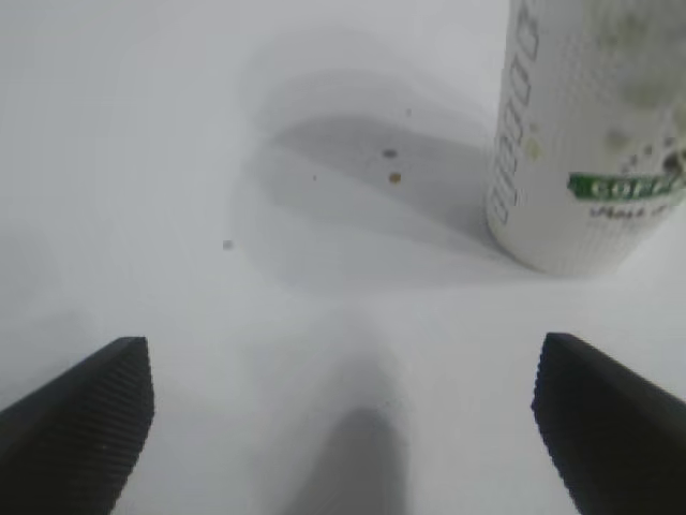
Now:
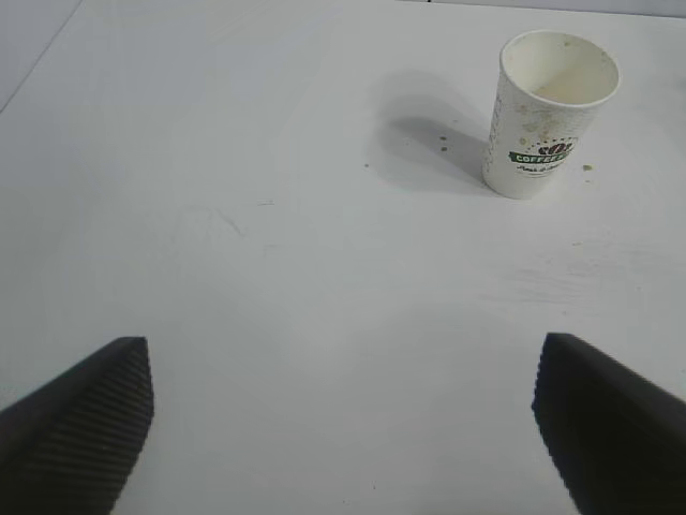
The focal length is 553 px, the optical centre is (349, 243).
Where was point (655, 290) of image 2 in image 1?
out of view
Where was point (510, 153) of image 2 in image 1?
[573, 179]
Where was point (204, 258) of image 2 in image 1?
out of view
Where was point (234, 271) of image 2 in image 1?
out of view
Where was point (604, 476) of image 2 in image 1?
on the gripper
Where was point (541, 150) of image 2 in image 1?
[674, 161]
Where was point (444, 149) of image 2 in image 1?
[395, 178]
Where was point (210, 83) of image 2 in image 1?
out of view
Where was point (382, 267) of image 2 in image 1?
out of view
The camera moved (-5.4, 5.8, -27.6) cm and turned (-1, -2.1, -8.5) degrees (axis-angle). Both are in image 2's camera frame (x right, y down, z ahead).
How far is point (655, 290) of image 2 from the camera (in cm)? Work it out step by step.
Match in image 1: out of view, so can't triangulate
Depth ≈ 42.1 cm
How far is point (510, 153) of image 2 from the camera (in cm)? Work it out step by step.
Match in image 1: (573, 179)
Lens distortion: small
With the camera's turn undone = (573, 179) rotated by (1, 2.1, 8.5) degrees = (605, 204)
Shift in x = 605 - 510 = 95 px
Pixels from centre = 605 - 349 = 256 px
Depth = (focal length × move right - pixels from centre × move ahead) / shift = (553 × (-5.4) - 256 × (-27.6)) / 95 = (-2986.2 - (-7065.6)) / 95 = 4079.4 / 95 = 42.9 cm
